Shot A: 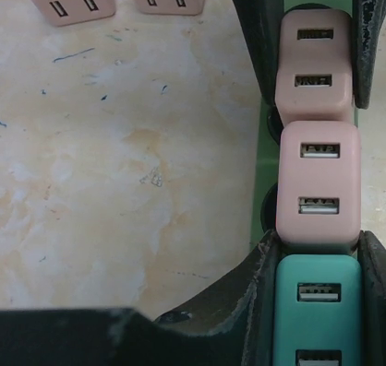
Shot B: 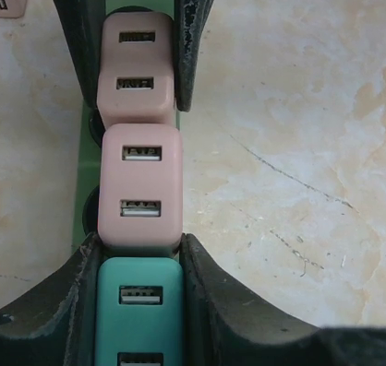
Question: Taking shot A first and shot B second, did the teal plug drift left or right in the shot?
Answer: Left.

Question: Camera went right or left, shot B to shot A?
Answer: Left.

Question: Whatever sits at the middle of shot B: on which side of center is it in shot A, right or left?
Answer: Right.

